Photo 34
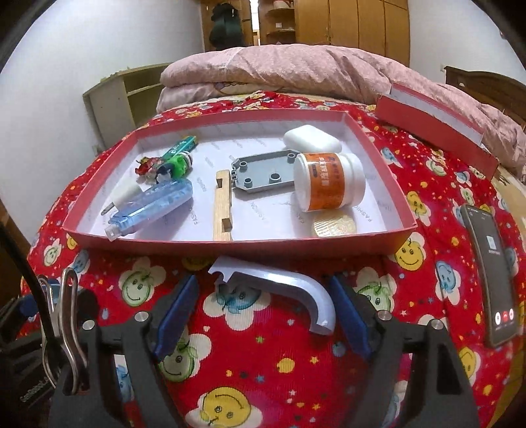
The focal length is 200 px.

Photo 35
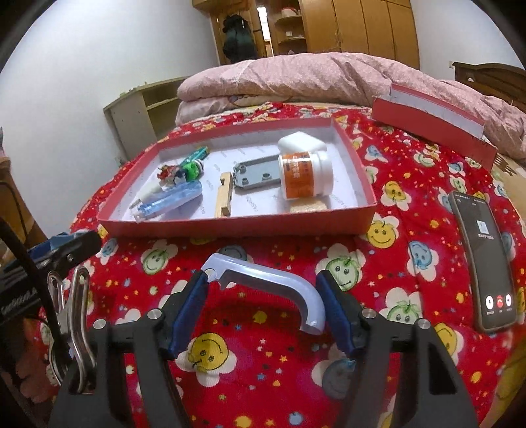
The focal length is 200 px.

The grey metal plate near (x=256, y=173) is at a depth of 215 mm.
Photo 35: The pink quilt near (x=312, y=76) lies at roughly 572 mm from the camera.
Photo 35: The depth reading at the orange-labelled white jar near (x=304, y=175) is 156 mm.
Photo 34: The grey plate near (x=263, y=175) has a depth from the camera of 172 mm.
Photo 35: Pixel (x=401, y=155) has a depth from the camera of 217 mm.
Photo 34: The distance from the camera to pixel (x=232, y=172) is 171 mm.
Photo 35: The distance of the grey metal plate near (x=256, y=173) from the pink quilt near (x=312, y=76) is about 615 mm.
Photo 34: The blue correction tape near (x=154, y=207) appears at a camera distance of 124 mm.
